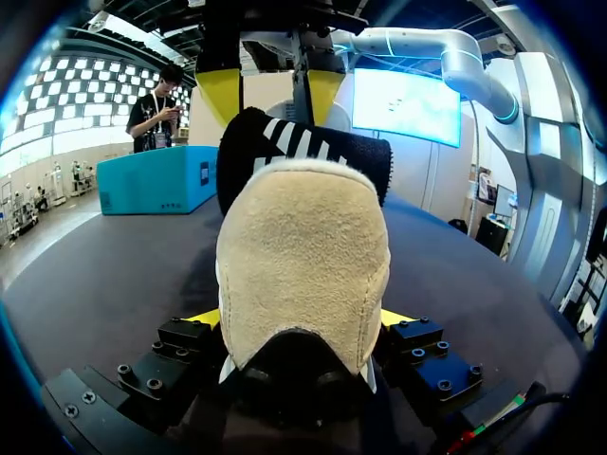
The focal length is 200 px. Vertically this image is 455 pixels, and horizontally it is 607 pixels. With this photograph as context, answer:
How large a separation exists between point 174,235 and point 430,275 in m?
0.377

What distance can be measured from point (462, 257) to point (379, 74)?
1910mm

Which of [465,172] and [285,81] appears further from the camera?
[465,172]

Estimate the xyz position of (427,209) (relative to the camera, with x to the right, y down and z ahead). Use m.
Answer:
(1.643, -0.304, 2.245)

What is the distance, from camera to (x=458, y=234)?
374 mm

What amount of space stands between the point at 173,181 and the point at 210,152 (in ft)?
0.509

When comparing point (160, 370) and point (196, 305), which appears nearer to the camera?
point (160, 370)

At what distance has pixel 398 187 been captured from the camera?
2.165 metres

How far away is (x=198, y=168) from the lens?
0.390m

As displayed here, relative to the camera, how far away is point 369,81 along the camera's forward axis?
1.415 meters

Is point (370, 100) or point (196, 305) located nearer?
point (196, 305)

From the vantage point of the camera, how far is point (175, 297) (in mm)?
155

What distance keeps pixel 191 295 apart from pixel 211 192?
1.310 ft

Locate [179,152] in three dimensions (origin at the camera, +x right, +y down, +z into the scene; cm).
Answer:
(-23.4, -15.4, 31.1)

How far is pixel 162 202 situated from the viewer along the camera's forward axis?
0.345 meters

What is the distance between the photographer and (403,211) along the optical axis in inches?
19.84

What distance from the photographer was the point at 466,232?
1.939 metres

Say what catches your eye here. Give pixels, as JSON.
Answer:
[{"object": "insole", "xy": [303, 153]}]
